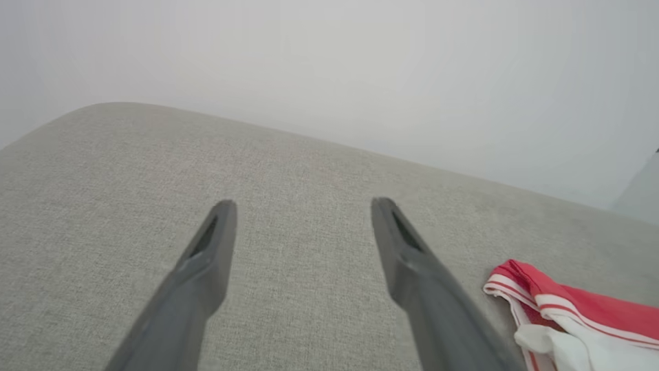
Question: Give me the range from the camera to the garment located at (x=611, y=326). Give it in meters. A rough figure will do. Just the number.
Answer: 0.29

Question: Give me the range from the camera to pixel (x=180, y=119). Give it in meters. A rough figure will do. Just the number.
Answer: 0.46

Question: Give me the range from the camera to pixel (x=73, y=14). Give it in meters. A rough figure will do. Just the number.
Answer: 0.53

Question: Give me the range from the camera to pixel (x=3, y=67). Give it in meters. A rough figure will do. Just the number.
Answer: 0.58

